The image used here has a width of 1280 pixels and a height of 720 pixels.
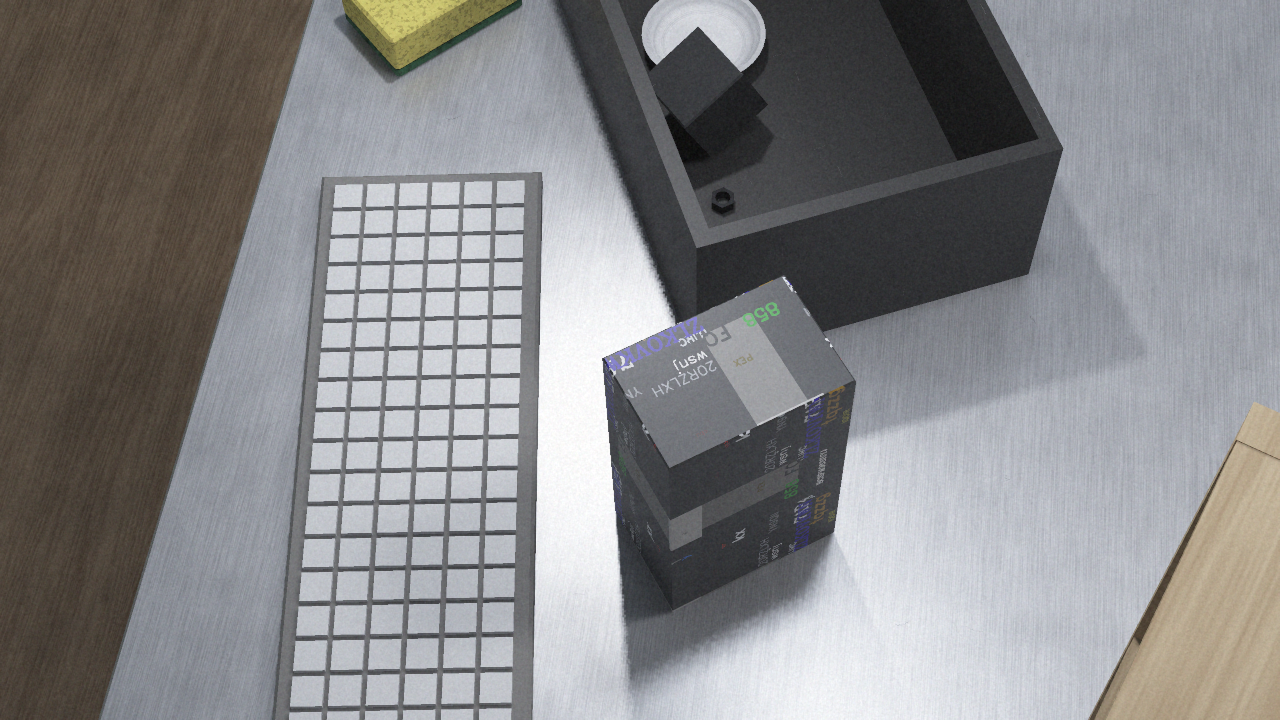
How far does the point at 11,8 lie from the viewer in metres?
2.189

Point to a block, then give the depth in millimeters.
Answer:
[705,91], 1086 millimeters

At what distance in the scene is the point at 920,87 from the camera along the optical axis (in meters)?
1.152

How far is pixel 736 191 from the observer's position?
111.6 centimetres

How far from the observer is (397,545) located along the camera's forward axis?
990 millimetres

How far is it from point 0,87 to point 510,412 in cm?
132.2

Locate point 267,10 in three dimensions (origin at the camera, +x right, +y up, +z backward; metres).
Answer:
(-0.429, 0.402, -2.178)

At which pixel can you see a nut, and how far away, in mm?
(719, 195), 1111 mm

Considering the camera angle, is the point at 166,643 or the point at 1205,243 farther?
the point at 1205,243

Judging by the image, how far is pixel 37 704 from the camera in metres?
1.758

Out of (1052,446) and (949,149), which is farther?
(949,149)

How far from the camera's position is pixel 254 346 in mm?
1074

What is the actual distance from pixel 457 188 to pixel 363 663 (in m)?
0.294

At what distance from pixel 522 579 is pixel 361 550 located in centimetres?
8.6

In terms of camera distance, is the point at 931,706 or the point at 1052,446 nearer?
the point at 931,706

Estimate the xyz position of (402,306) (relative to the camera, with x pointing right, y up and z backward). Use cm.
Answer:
(-13.4, 3.0, -106.5)

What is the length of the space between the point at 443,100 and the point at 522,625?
357 mm

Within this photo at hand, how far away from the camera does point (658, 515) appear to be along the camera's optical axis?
91.1 centimetres

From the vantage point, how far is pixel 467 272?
3.528ft
